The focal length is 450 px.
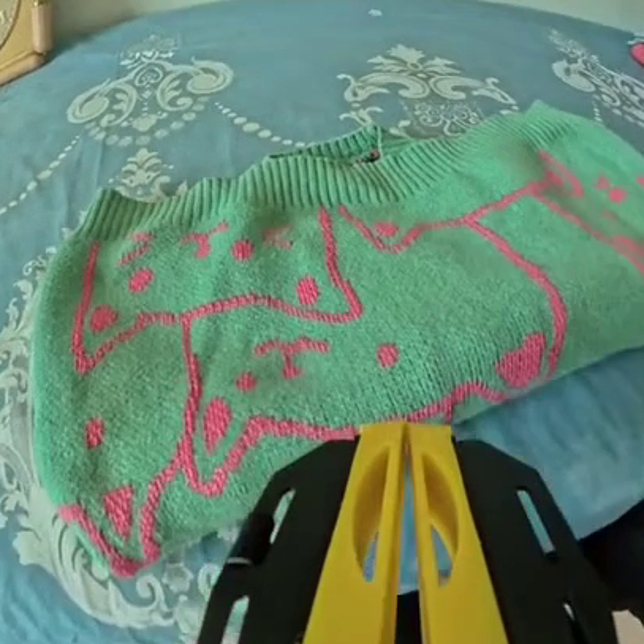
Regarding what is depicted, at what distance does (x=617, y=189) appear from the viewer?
45.3 cm

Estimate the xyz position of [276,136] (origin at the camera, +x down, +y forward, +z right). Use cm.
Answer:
(-24.0, 56.9, -6.4)

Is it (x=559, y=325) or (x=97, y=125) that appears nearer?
(x=559, y=325)

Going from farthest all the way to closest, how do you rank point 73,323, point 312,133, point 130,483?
1. point 312,133
2. point 73,323
3. point 130,483

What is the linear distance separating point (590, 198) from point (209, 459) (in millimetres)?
475

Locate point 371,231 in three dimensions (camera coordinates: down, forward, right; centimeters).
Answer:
(-8.4, 41.4, 4.3)

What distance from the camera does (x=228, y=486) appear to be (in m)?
0.264

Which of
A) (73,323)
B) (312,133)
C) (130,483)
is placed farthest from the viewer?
(312,133)

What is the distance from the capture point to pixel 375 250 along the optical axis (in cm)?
38.9

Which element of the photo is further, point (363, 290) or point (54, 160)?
point (54, 160)

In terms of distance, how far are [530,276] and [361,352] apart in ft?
0.473

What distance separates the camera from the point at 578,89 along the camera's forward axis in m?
0.695

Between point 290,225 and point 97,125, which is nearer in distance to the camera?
point 290,225

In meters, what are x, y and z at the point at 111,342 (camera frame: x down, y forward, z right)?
(0.009, 0.346, -0.170)

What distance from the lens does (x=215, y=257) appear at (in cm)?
40.1

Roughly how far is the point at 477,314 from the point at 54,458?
1.035ft

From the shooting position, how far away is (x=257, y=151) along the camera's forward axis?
21.76 inches

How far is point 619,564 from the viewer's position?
30.5 centimetres

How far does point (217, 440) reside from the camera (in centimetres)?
27.7

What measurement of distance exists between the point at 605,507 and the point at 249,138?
0.584 m

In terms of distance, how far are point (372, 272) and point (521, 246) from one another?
129mm

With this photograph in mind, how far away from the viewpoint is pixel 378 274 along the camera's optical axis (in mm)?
364

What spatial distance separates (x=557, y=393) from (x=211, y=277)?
1.047 feet
